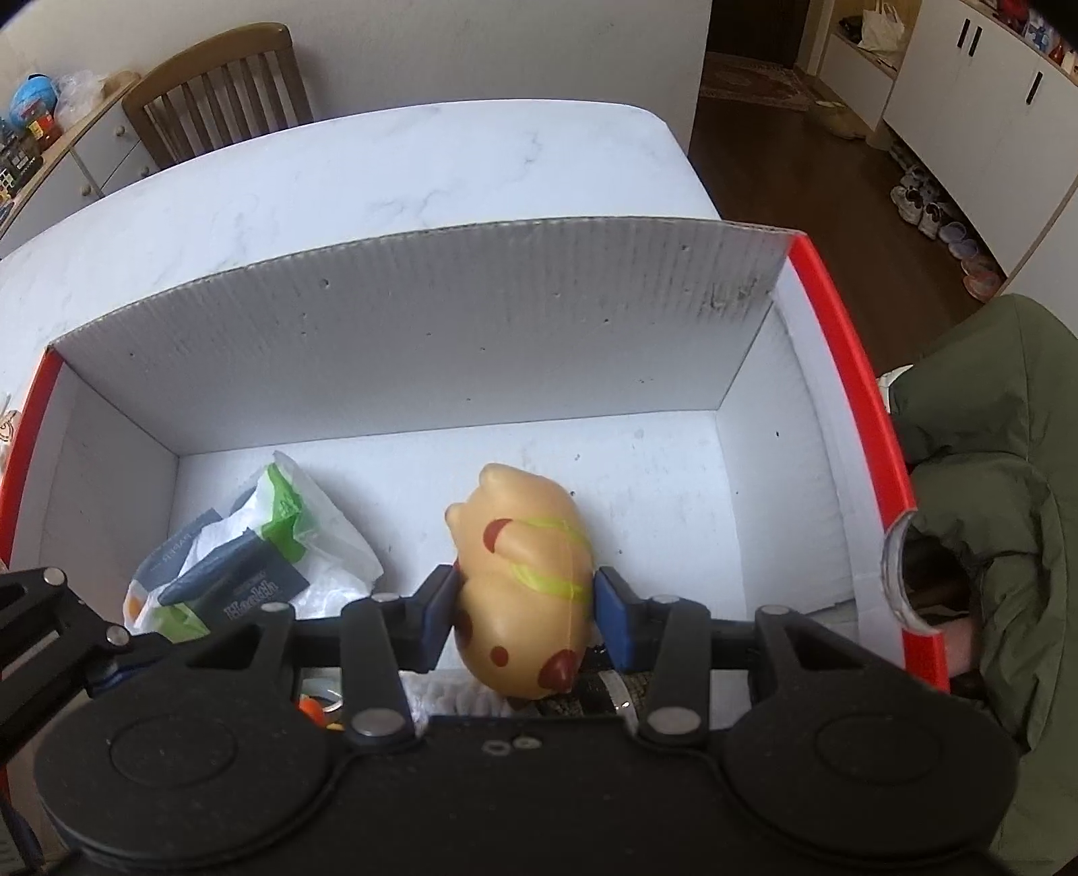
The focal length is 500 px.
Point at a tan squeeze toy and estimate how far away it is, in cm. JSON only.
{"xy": [523, 587], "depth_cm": 12.7}
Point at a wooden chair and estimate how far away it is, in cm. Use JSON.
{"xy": [216, 88], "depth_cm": 71.6}
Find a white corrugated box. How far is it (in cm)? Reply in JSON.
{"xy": [418, 324], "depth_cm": 15.9}
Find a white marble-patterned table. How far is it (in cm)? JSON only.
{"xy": [378, 169], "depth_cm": 31.4}
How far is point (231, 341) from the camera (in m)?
0.153
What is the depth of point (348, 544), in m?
0.170
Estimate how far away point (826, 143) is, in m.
1.572
